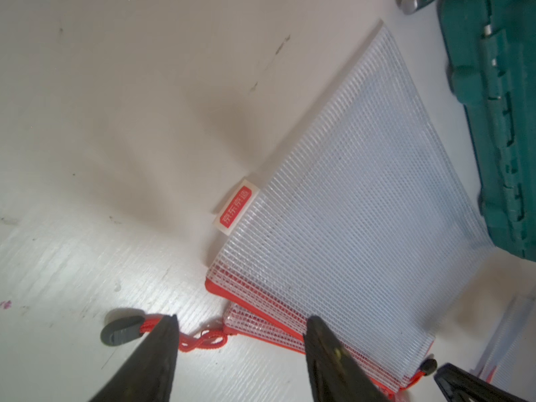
In this picture, the small red-and-white tag is positioned, with respect to the green tool case near (x=503, y=37), to the left.
best vertical move in the frame to get away from the green tool case near (x=503, y=37): down
the on-screen vertical direction for getting the green tool case near (x=503, y=37) to the small red-and-white tag is down
